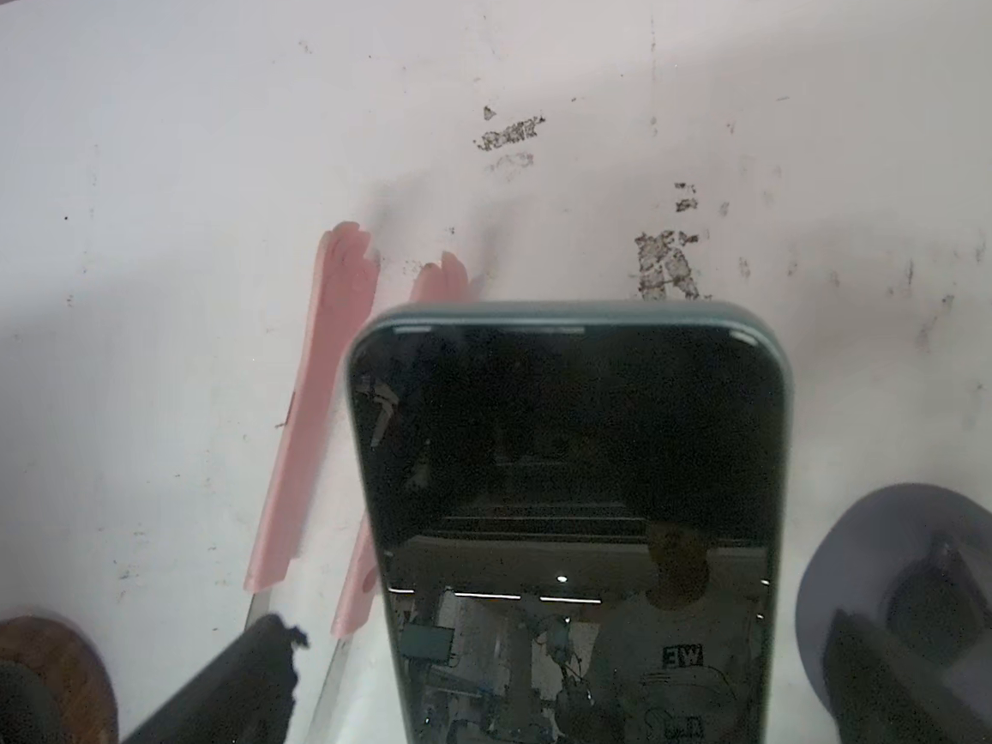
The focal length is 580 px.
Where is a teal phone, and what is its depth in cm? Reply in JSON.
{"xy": [571, 438], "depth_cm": 9.2}
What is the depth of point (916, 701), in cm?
7.3
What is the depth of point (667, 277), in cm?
22.8
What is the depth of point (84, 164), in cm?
27.8
